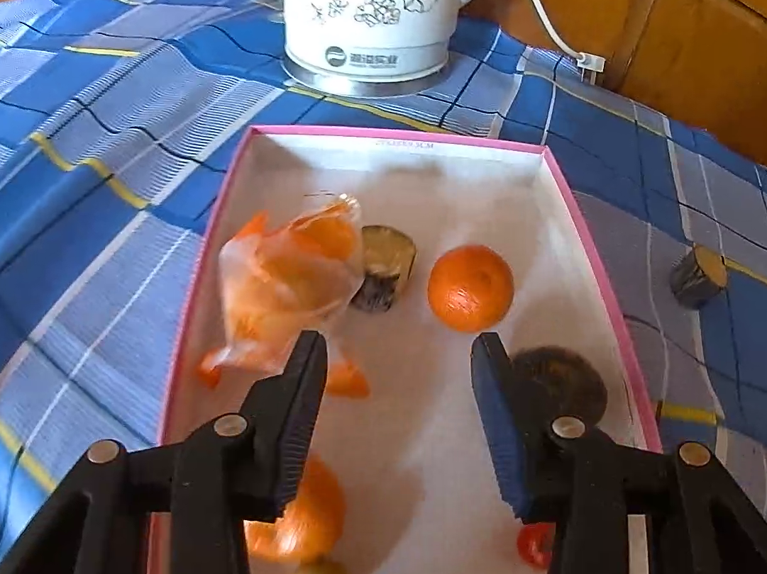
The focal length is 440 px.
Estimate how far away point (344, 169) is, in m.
0.27
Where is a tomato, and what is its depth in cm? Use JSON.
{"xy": [536, 538], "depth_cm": 11.9}
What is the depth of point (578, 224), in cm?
22.1
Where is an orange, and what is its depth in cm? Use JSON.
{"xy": [469, 283], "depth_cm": 18.1}
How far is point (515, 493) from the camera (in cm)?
6.5
